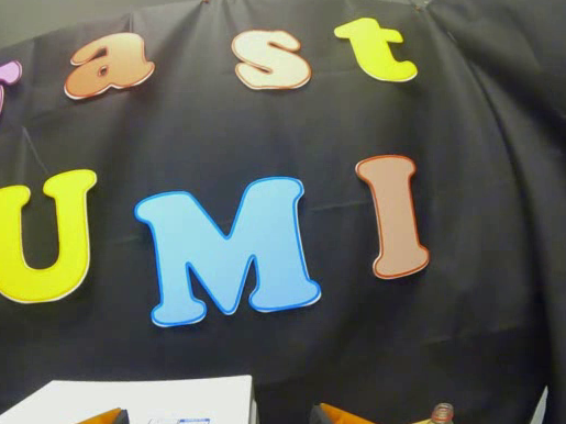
> Could you estimate how far pixel (332, 374) is from the camera?
A: 68.0 cm
B: 41.2 cm
A
> is pixel (417, 87) closer than 120 cm to the camera
A: Yes
B: No
A
> i need the depth for pixel (186, 229)
A: 32.1 cm
B: 69.3 cm
C: 149.5 cm
B
> Which sits further from the lens, pixel (142, 35) or pixel (39, 24)?
A: pixel (39, 24)
B: pixel (142, 35)
A
> From the camera, how far is pixel (281, 358)?
A: 67.2 cm
B: 32.8 cm
A
